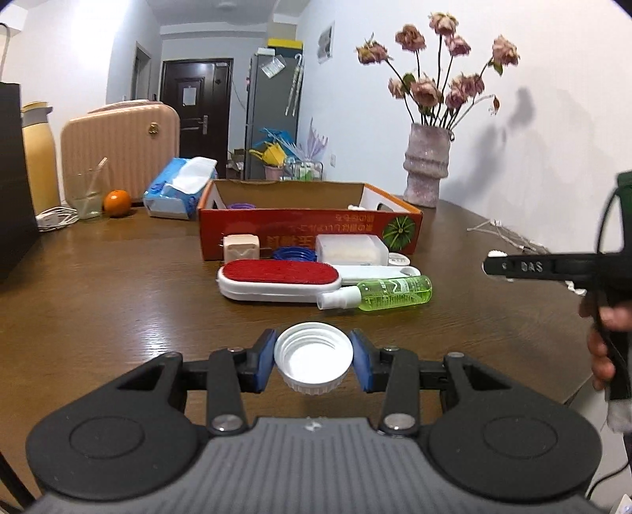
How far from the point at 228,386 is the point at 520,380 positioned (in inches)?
10.52

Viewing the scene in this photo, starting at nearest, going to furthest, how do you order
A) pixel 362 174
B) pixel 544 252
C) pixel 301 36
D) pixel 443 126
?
1. pixel 544 252
2. pixel 443 126
3. pixel 362 174
4. pixel 301 36

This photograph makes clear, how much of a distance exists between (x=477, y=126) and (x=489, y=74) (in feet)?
0.631

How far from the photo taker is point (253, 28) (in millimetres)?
3480

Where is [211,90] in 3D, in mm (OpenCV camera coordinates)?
(-1665, -2813, 4001)

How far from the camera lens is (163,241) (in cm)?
43.0

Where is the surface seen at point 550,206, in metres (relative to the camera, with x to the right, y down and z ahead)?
(0.617, -0.149, 0.578)

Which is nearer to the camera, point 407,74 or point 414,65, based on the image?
point 407,74

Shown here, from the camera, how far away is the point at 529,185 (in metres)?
0.635

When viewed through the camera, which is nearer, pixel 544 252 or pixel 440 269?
pixel 440 269

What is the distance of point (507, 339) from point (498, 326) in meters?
0.025

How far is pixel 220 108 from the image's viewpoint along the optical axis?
4.184 m

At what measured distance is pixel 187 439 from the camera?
0.164ft

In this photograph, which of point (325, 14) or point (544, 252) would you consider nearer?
point (544, 252)

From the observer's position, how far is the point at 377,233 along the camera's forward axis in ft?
1.395

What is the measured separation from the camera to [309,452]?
0.050 metres

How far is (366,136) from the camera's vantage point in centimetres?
160.6

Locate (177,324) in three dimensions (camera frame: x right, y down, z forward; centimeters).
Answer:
(-13.0, 5.8, 25.7)

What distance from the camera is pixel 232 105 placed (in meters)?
4.218

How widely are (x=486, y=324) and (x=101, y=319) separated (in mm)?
421

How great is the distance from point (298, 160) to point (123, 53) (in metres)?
2.334

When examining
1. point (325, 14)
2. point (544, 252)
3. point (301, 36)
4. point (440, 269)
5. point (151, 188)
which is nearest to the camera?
point (440, 269)

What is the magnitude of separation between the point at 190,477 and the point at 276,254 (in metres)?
0.334
